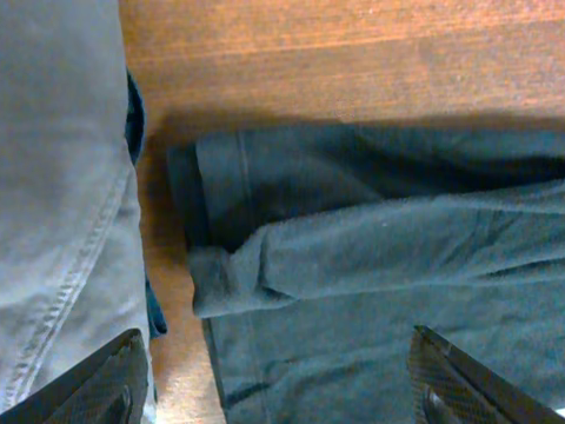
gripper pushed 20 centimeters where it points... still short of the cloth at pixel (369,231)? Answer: No
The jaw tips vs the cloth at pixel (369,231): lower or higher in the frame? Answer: Lower
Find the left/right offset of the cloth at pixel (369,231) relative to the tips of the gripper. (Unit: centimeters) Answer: Right by 5 centimeters
